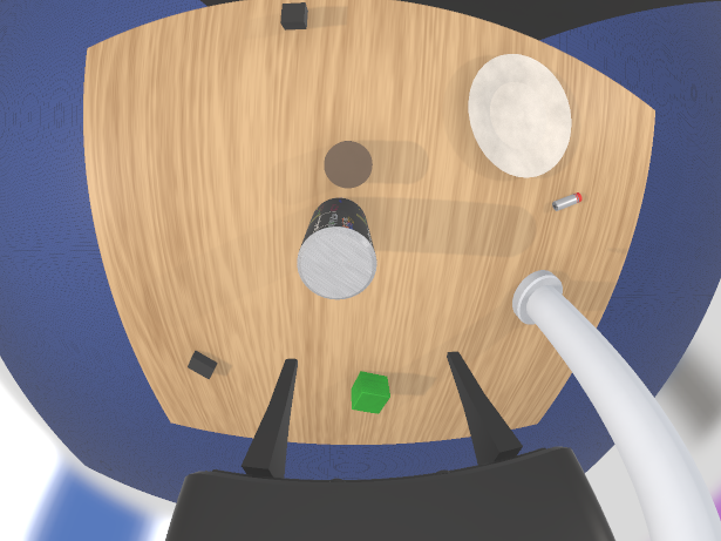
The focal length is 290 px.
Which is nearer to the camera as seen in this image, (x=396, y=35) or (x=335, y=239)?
(x=335, y=239)

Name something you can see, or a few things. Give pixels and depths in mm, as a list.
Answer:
- battery (566, 201): 329 mm
- can (337, 251): 229 mm
- cube (369, 392): 413 mm
- cylinder (348, 164): 280 mm
- block (202, 365): 415 mm
- plate (519, 115): 288 mm

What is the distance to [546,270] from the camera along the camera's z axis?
39.0cm

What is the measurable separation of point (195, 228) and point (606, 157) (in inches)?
23.78

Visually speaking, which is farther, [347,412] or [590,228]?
[347,412]

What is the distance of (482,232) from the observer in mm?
359

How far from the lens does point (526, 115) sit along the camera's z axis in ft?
0.94

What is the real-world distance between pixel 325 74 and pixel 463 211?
231 mm

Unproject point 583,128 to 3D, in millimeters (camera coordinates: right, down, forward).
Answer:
(316, -202, 294)

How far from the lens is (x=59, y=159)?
86.1 centimetres

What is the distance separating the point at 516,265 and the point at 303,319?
31.8cm

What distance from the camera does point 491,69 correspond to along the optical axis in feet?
0.84

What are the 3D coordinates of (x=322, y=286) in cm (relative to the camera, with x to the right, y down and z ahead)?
(-3.1, 1.4, 24.2)

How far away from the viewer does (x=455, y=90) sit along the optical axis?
28.0 centimetres

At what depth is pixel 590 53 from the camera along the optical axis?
80.6 cm

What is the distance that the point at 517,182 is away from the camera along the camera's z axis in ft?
1.08

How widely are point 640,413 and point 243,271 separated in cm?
47.8

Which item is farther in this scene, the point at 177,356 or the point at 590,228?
the point at 177,356
